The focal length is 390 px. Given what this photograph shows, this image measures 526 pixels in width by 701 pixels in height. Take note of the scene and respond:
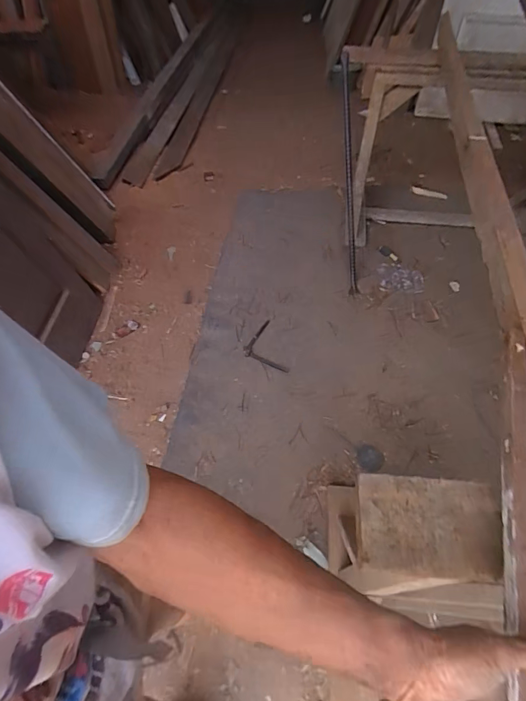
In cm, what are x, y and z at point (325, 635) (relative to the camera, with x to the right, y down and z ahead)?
(5.0, 22.6, 31.0)

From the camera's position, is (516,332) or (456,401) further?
(456,401)

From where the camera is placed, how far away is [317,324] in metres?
1.686

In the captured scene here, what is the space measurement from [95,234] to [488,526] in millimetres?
1741

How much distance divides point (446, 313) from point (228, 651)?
54.28 inches

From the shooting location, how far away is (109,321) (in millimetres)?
1660

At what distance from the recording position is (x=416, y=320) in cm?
159.5

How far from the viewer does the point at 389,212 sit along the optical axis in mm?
1867

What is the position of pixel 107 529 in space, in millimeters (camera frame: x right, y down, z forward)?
(-104, 120, 262)

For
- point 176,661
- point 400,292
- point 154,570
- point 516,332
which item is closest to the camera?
point 154,570

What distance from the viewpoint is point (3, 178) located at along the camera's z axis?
1.258 meters

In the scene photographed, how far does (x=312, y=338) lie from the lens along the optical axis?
5.519 ft

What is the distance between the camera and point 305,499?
1250mm

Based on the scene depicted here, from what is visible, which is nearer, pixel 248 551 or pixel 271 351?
pixel 248 551

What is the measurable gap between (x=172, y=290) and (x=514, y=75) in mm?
1440

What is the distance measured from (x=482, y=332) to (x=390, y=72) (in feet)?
3.163

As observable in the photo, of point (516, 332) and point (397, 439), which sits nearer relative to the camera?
point (516, 332)

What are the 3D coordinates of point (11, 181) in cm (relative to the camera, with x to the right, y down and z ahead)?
(-83.5, -56.1, 129.8)

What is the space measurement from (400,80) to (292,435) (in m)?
1.242

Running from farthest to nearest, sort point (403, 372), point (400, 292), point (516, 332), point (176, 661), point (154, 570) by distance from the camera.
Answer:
point (400, 292) → point (403, 372) → point (176, 661) → point (516, 332) → point (154, 570)

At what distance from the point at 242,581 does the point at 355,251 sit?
1663 mm

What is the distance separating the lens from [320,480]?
1283 millimetres

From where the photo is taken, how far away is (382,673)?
306 millimetres
